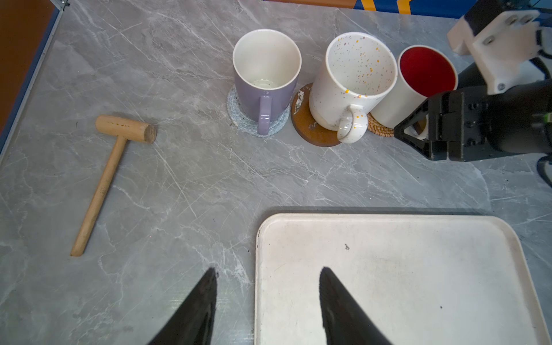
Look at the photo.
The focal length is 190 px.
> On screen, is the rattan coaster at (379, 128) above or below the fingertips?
above
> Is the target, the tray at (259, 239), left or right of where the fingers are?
left
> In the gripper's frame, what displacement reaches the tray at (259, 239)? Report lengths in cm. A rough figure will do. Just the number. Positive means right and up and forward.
-2, -11, 13
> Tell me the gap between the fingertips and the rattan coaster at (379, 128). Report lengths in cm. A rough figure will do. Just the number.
32
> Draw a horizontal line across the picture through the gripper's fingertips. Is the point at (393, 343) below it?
yes
